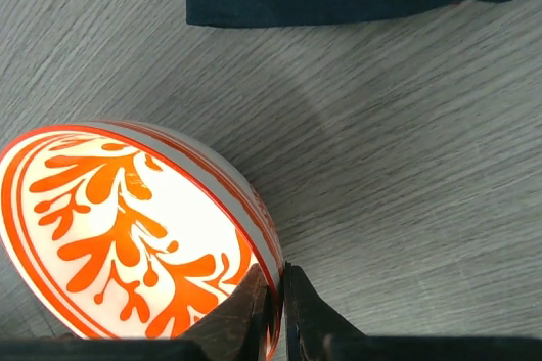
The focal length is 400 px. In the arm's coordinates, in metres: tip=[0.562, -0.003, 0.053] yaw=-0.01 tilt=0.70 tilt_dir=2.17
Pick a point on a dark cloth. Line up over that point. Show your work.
Dark cloth: pixel (222, 0)
Going straight down, the gripper lands at: (309, 244)
Offset right in the picture ≈ -0.030 m
Offset up in the picture ≈ 0.097 m
Picture right, in the arm's axes = (cos(yaw), sin(yaw)) = (cos(-0.01), sin(-0.01)) = (1.000, -0.010)
Picture up, in the arm's axes = (-sin(yaw), cos(yaw)) = (0.010, 1.000)
Move = offset right × picture right + offset up × picture up = -0.030 × (1.000, -0.010) + 0.097 × (0.010, 1.000) = (-0.029, 0.097) m
New position = tip + move = (0.562, -0.003) + (-0.029, 0.097) = (0.533, 0.094) m
Distance to move = √((-0.029)² + 0.097²) = 0.101 m
Lined up before the move (within 0.02 m)? 0.101 ≥ 0.02, so no
